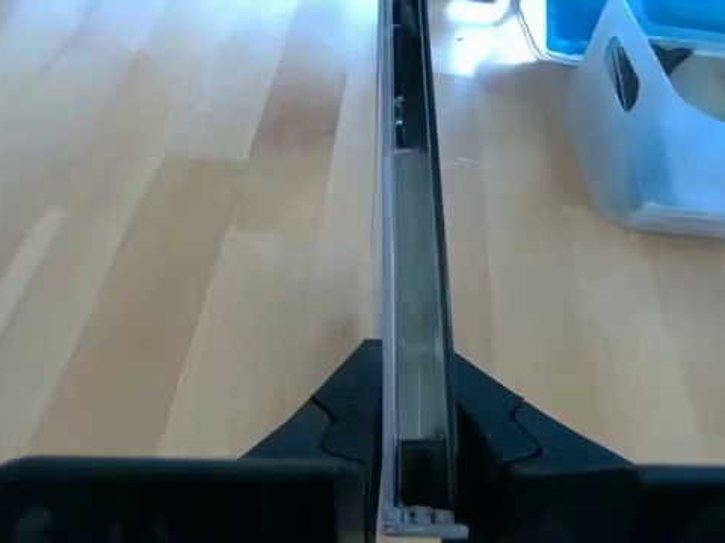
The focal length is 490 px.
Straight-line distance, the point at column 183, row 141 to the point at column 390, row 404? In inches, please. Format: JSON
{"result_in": 10.1}
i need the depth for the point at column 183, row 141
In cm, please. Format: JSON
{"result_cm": 28.4}
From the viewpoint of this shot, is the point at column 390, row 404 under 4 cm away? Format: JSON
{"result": false}
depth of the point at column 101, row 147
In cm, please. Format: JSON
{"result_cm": 27.1}
